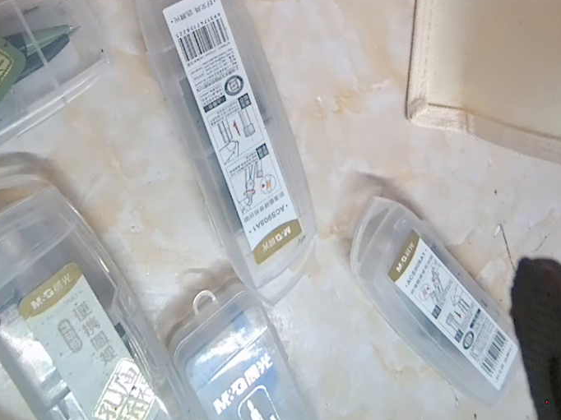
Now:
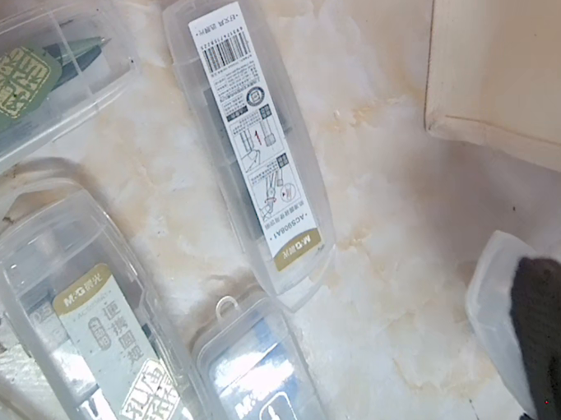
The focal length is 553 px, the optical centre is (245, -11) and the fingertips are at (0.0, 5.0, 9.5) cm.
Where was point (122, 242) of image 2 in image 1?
[93, 239]
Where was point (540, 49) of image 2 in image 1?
[527, 36]
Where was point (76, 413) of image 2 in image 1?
[46, 417]
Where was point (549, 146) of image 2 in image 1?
[534, 137]
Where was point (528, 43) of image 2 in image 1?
[514, 29]
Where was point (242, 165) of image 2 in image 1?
[220, 157]
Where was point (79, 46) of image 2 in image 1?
[44, 35]
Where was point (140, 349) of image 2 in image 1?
[113, 350]
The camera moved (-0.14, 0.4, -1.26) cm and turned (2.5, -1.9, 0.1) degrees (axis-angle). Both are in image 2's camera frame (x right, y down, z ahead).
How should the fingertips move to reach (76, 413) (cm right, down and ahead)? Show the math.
Same point in image 1: (46, 417)
Lens distortion: small
Corrected for the turn = (46, 417) rotated by (-2.5, 1.9, -0.1) degrees = (61, 452)
Parallax in y = 452 - 413 = 39 px
Pixels from centre = 452 - (-11) = 463 px
Depth = (focal length × move down - pixels from centre × move ahead) / parallax = (553 × 0.4 - 463 × (-1.26)) / 39 = (221.2 - (-583.38)) / 39 = 804.58 / 39 = 20.6 cm
Right of the camera ≈ -6.3 cm
Down from the camera ≈ 14.9 cm
From the fingertips = (right, down, depth) - fingertips = (-6.3, 14.9, 20.6) - (0.0, 5.0, 9.5) = (-6.3, 9.9, 11.1) cm
Would the fingertips close on that exact spot? no
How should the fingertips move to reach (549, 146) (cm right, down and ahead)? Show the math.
Same point in image 1: (534, 137)
Lens distortion: small, but non-square pixels can throw off triangulation
Estimated depth ≈ 26.0 cm
Right of the camera ≈ 14.3 cm
Down from the camera ≈ 6.9 cm
From the fingertips = (right, down, depth) - fingertips = (14.3, 6.9, 26.0) - (0.0, 5.0, 9.5) = (14.3, 1.9, 16.5) cm
Would the fingertips close on that exact spot? no
